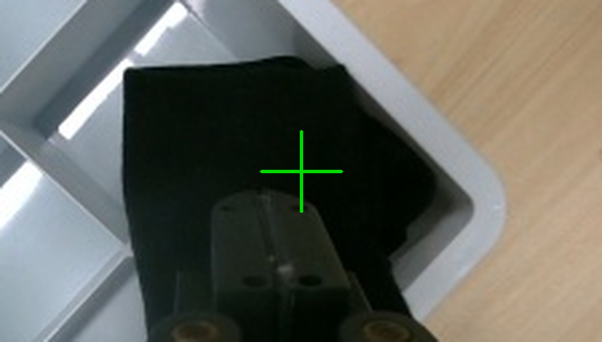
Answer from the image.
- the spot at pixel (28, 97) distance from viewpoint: 17.7 cm
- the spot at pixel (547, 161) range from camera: 25.3 cm
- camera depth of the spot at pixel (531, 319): 25.3 cm
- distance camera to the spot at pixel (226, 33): 20.6 cm
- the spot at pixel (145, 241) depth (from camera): 13.7 cm
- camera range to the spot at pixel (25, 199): 20.5 cm
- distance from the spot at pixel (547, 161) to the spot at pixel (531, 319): 6.5 cm
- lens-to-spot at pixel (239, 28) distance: 18.9 cm
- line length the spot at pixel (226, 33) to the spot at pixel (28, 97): 7.2 cm
